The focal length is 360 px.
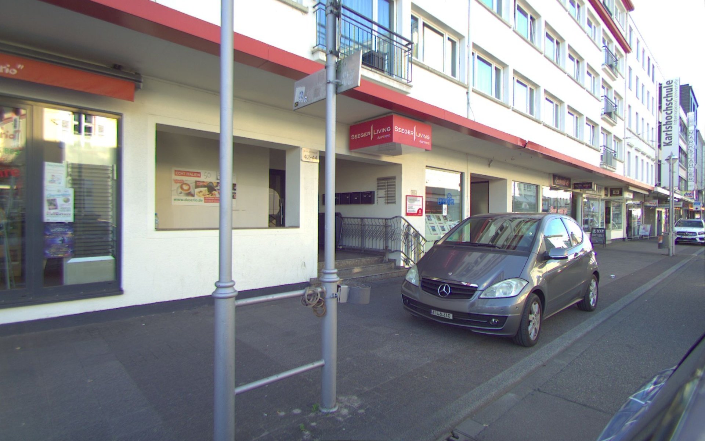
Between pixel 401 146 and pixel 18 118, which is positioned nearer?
pixel 401 146

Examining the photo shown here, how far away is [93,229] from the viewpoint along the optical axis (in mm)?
4951

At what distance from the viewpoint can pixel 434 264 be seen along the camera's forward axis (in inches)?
194

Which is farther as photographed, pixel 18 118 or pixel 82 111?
pixel 18 118

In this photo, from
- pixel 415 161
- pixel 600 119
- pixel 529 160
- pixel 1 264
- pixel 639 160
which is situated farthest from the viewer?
pixel 639 160

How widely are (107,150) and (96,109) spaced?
524 millimetres

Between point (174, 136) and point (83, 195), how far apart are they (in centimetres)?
280

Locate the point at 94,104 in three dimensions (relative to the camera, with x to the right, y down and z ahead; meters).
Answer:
(-3.32, -1.41, 4.78)

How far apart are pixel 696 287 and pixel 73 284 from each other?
470 inches

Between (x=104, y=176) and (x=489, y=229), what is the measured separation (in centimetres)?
617

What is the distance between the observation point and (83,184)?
4.89 metres

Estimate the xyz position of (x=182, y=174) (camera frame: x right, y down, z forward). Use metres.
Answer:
(-3.39, -0.82, 7.48)

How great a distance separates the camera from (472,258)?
4.74m

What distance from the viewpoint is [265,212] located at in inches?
344

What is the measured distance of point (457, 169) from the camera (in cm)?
1088

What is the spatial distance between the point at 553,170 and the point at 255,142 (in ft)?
45.2

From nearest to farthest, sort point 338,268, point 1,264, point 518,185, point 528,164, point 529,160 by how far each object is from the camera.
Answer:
1. point 1,264
2. point 338,268
3. point 529,160
4. point 528,164
5. point 518,185

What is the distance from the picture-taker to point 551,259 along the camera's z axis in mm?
4733

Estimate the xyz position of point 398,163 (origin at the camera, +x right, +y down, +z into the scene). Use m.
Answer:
(1.27, -1.27, 9.11)

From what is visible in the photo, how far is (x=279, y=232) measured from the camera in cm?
668

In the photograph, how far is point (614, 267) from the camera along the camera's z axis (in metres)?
11.1

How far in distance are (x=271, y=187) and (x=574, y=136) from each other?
16.0 m

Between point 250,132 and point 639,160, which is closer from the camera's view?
point 250,132
